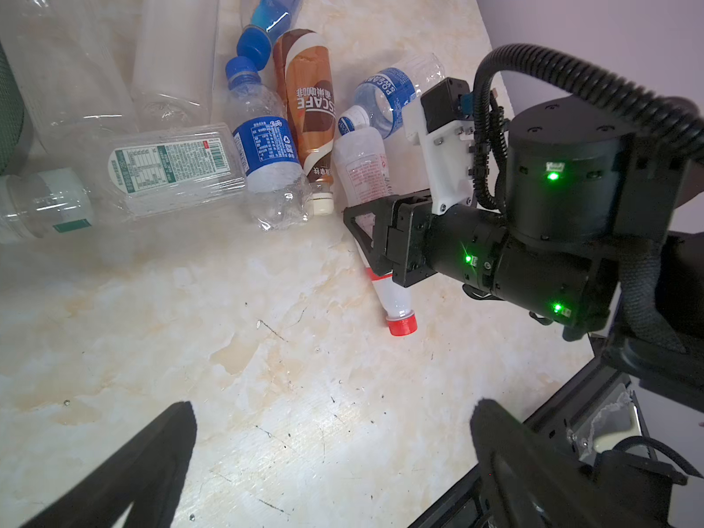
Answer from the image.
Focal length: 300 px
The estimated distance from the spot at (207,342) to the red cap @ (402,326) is 19.7 cm.
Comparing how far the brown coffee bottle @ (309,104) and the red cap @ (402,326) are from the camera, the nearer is the brown coffee bottle.
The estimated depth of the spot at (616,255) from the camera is 16.1 cm.
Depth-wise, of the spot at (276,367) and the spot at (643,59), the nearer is the spot at (276,367).
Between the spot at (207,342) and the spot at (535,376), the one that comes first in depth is the spot at (207,342).
